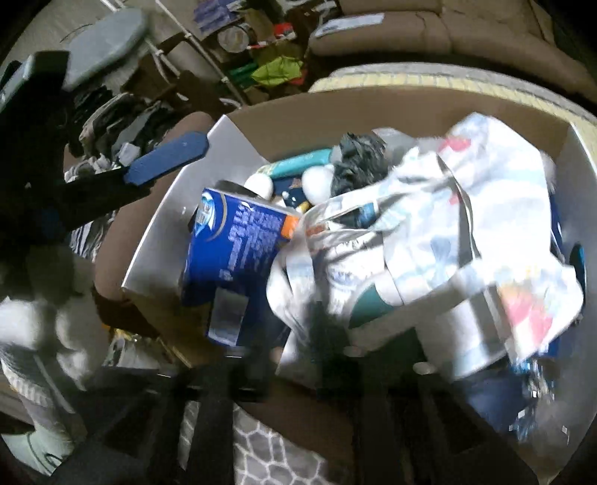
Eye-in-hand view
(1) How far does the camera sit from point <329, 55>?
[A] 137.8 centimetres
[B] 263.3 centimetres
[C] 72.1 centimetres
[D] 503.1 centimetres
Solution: C
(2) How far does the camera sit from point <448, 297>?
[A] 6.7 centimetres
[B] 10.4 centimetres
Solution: B
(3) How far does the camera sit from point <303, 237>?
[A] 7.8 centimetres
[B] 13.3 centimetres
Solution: B
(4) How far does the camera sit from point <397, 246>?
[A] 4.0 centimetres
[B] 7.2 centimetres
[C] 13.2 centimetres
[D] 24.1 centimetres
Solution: C
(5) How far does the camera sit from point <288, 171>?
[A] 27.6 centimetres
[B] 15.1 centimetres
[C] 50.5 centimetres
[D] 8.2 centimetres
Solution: A
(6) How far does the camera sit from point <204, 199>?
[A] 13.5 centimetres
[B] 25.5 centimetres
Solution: A
